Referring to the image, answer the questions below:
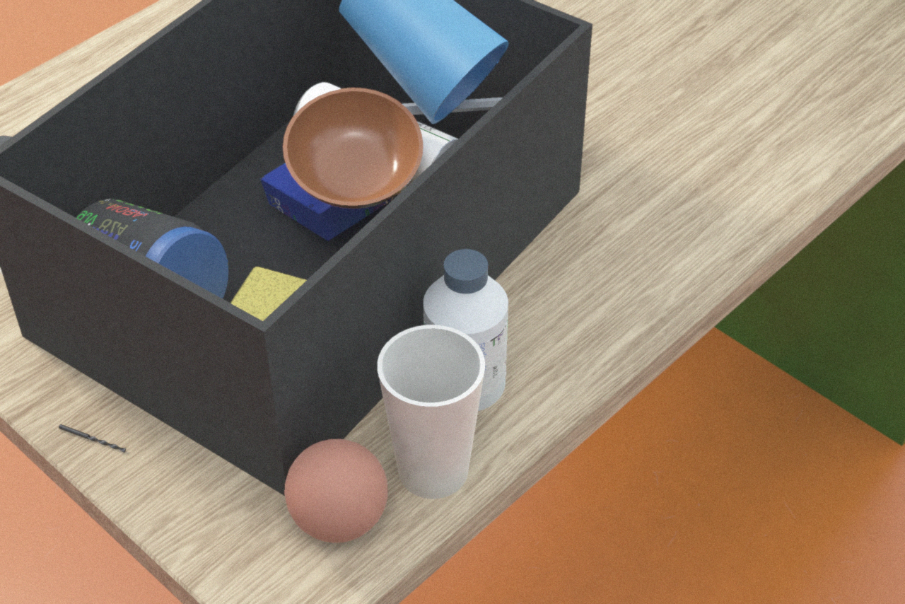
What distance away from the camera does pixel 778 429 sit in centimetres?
187.2

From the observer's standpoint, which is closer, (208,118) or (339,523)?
(339,523)

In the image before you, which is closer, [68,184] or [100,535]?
[68,184]

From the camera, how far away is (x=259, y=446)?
3.298 ft

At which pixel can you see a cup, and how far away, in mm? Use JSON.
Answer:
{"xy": [432, 426], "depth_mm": 957}

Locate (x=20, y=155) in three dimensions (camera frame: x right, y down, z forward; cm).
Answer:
(-29.9, -10.2, 103.6)

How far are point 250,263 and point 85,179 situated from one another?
0.484 ft

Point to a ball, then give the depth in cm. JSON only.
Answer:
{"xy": [336, 490], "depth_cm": 95.7}

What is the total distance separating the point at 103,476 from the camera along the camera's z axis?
1042mm

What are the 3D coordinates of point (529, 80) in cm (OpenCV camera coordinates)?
(5.6, -15.8, 107.1)

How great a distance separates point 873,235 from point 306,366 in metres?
0.930

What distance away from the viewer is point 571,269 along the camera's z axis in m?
1.179

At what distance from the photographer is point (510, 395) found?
109.1 centimetres

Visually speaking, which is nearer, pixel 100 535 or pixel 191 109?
pixel 191 109

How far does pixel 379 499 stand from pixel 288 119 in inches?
17.47

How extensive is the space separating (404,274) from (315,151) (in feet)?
0.440

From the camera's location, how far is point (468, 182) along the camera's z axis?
1.055 metres

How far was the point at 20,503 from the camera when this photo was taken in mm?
1798

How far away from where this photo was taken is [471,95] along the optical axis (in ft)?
4.058
